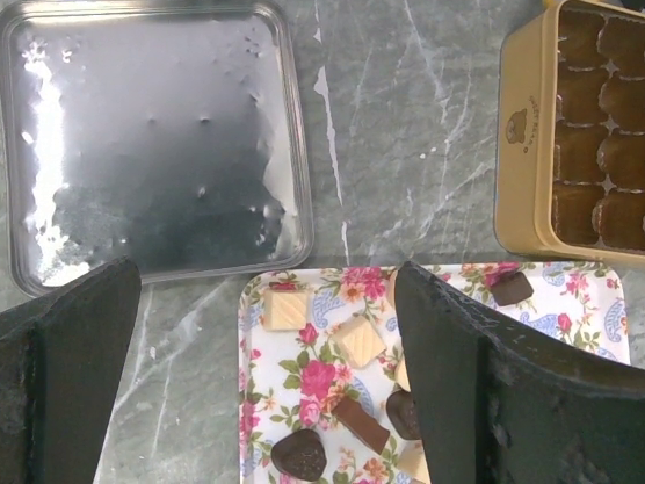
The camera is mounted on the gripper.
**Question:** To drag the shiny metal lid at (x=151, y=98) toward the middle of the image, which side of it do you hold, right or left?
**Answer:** right

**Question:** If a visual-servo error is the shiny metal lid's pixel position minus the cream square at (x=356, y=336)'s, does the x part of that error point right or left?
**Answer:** left

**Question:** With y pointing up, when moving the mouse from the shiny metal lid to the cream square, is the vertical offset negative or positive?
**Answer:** negative

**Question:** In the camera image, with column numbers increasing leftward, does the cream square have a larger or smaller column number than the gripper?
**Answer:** smaller

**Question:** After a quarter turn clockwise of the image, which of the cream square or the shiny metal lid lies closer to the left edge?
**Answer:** the cream square

